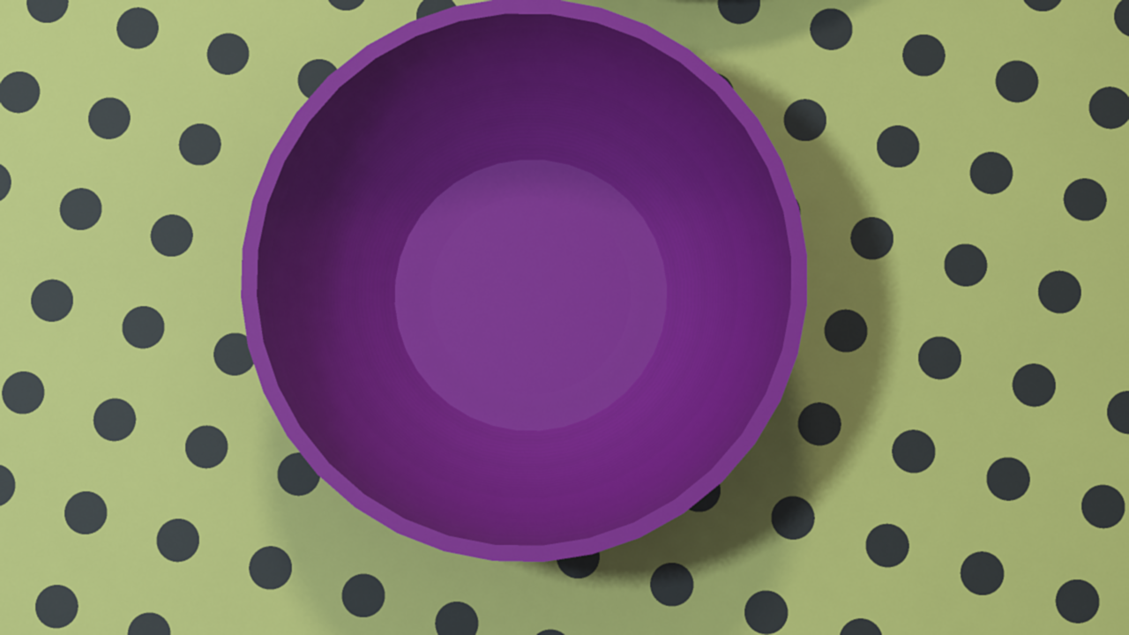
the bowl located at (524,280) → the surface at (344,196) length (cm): 4.1
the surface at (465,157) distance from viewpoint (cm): 41.7
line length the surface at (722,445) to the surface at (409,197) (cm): 8.5
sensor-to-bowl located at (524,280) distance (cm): 41.7
